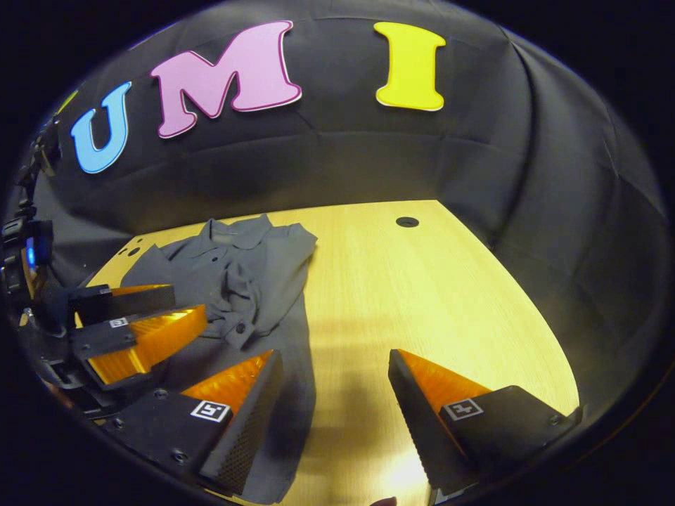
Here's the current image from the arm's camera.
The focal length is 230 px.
| point-to-point distance the surface at (334,116)–the surface at (491,228) (centimeters) | 59 |
| camera range to the surface at (354,135) (centimeters) | 45 |
| distance the surface at (348,325) to the surface at (354,135) (centimeters) | 45 |
| relative depth the surface at (491,228) wrt the surface at (294,366) (centimeters) | 37 |
| the surface at (334,116) camera distance (centimeters) | 41 |
